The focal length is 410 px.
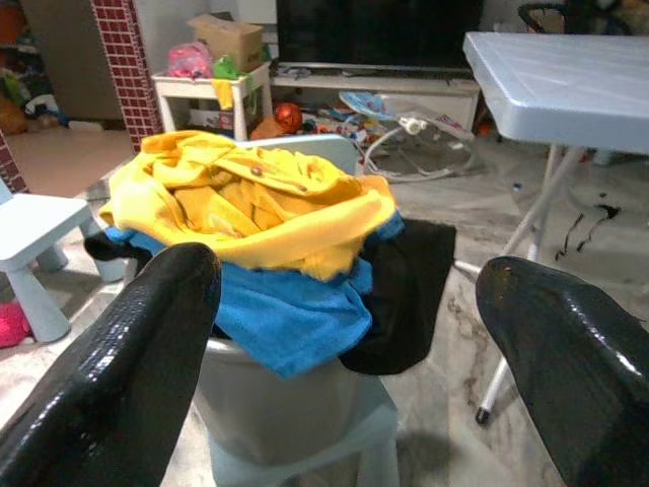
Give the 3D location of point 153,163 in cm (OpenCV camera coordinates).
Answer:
(-18.7, -8.5, 44.2)

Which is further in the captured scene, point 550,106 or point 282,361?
point 550,106

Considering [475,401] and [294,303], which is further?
[475,401]

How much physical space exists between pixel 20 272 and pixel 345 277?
3.291 feet

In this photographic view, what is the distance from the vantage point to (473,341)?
114.5cm

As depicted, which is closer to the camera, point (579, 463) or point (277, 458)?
point (579, 463)

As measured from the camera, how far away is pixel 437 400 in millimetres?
992

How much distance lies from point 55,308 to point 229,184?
992 millimetres

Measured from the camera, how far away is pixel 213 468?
0.599 metres

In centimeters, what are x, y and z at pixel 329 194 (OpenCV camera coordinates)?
(0.1, -4.9, 41.2)

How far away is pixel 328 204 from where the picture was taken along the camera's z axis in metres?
0.418

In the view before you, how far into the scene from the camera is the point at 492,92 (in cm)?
62.3

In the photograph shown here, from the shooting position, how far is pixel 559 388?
0.241 feet

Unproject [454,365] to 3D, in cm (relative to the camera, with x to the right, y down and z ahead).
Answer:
(33.0, 31.9, 107.5)

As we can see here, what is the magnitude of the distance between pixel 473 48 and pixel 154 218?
0.839 m

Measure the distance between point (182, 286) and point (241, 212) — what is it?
0.339 meters

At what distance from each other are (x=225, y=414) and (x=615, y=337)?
50.8cm

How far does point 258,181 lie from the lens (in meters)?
0.415

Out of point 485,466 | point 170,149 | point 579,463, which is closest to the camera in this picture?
point 579,463

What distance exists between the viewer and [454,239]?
50.3 cm

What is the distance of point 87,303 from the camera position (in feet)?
4.112

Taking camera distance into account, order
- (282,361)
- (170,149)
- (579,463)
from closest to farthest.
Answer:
(579,463) → (282,361) → (170,149)

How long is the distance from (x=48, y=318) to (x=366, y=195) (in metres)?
1.093
